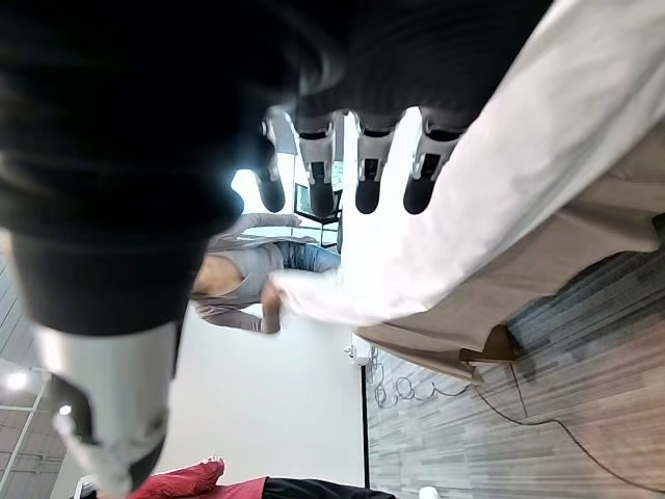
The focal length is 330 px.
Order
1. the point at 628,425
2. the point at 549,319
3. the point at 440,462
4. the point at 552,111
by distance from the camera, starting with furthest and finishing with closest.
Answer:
the point at 440,462 → the point at 549,319 → the point at 628,425 → the point at 552,111

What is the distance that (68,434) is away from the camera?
7.9 centimetres

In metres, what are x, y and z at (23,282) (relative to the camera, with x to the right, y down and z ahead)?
(-0.056, 0.003, 0.063)

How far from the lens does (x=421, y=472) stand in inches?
61.93

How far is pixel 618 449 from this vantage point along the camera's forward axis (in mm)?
725

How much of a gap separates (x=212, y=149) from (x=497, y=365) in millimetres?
1338

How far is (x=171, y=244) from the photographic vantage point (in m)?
0.065

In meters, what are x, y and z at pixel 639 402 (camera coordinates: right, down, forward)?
(0.698, 0.297, 0.697)

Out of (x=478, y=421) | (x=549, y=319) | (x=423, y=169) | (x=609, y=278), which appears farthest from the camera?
(x=478, y=421)

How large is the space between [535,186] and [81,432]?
455 mm

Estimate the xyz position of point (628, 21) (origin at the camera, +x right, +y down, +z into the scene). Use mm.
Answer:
(251, -196, 255)

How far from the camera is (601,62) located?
0.281 m

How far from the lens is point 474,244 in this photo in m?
0.480

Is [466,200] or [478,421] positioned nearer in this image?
[466,200]

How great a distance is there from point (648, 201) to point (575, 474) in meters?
0.724

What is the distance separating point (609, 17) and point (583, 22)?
0.059 ft

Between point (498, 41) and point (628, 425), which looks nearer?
point (498, 41)

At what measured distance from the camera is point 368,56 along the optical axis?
6.7 centimetres

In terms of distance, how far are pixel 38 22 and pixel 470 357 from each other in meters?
1.141

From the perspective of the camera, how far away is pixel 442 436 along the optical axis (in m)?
1.439

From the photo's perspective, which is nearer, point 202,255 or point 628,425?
point 202,255

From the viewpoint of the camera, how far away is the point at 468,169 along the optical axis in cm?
40.7

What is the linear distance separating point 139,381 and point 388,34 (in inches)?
3.63
